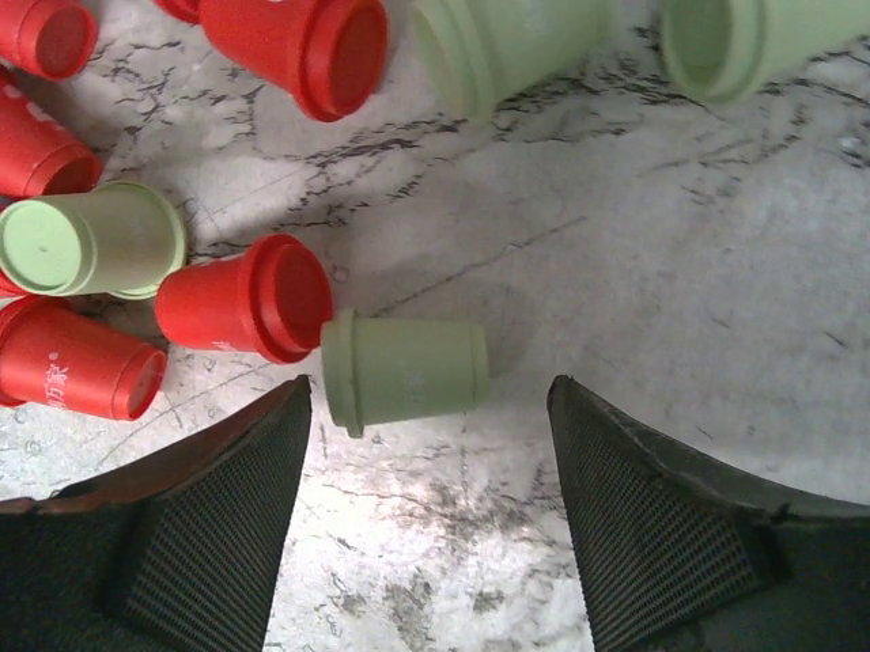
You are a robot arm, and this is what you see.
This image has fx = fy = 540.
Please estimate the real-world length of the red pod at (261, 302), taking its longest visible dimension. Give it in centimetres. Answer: about 4.9 cm
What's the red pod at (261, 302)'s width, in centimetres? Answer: about 2.9 cm
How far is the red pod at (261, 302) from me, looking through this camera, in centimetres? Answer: about 13.8 cm
